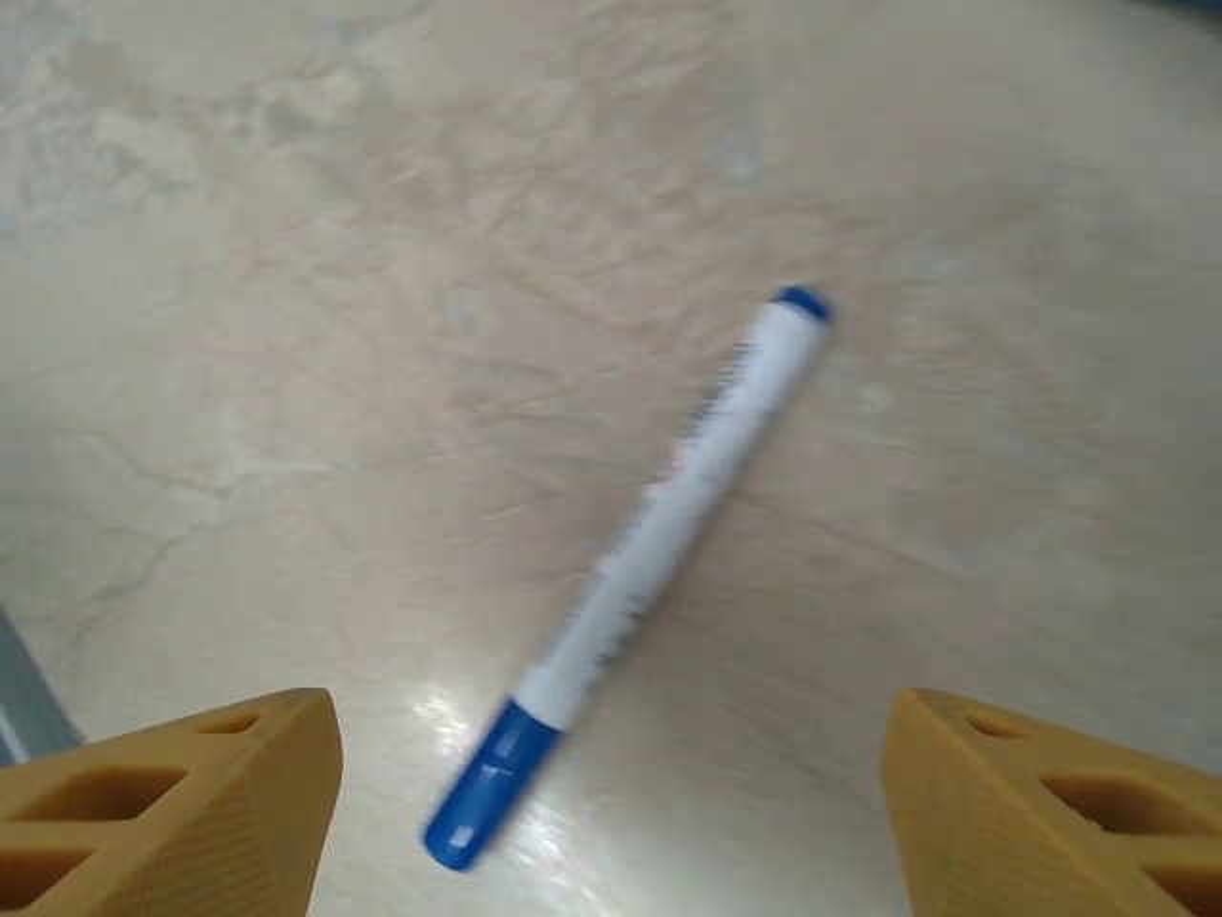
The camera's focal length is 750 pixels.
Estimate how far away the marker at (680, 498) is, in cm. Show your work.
Actual span ≈ 13.8 cm
Endpoints: (441, 864), (816, 292)
Span in the image = √((816 - 441)² + (864 - 292)²) = 684 px
Depth = focal length × actual span / span in the image = 750 × 13.8 / 684 = 15.1 cm
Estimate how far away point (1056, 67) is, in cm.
16.4
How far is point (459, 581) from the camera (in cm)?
16.8
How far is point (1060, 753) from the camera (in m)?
0.074
